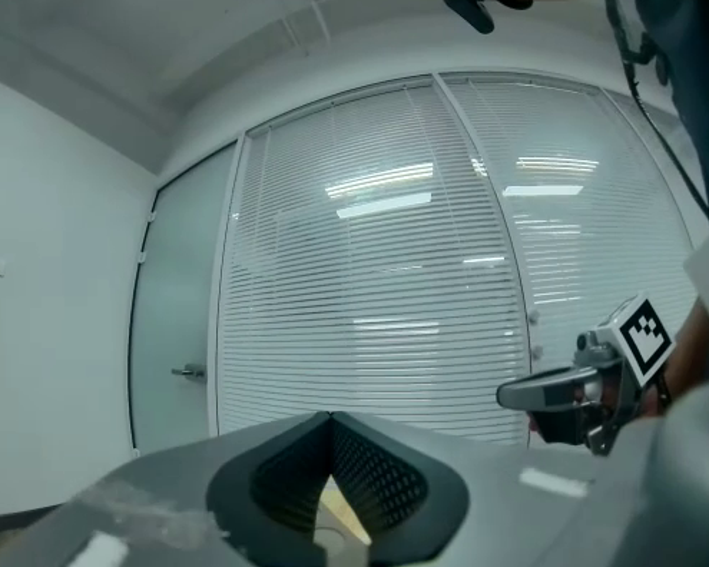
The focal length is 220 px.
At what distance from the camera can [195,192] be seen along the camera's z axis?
1.069 meters

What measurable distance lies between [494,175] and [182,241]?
1.504m

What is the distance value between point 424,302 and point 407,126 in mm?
758

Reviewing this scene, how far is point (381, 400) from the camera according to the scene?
59.8 centimetres

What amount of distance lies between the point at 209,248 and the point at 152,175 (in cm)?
121.1

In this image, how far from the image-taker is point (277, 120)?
1021 millimetres

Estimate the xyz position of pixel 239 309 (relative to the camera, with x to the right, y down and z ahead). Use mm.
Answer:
(-451, 102, 774)

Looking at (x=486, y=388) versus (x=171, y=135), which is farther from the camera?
(x=171, y=135)

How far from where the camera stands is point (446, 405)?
22.09 inches

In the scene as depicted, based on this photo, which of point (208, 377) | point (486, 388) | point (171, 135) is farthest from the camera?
point (171, 135)

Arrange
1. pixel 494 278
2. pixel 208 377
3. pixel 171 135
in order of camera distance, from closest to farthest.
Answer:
1. pixel 494 278
2. pixel 208 377
3. pixel 171 135

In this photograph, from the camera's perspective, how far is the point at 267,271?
2.605 ft

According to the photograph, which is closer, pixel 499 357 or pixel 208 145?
pixel 499 357

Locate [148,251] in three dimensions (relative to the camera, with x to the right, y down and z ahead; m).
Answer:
(-1.400, -0.252, 1.091)

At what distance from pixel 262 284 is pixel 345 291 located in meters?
0.332

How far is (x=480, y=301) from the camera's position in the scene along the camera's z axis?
2.034ft

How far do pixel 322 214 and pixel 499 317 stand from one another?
2.273ft

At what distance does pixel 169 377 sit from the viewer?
2.592 ft

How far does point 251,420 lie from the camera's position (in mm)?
645

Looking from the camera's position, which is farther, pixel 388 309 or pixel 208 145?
pixel 208 145

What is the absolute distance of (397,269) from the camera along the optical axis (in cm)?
69.6

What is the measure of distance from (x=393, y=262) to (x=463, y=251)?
22.7 cm

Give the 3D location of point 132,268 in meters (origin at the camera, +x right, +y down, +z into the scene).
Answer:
(-1.522, -0.135, 1.042)
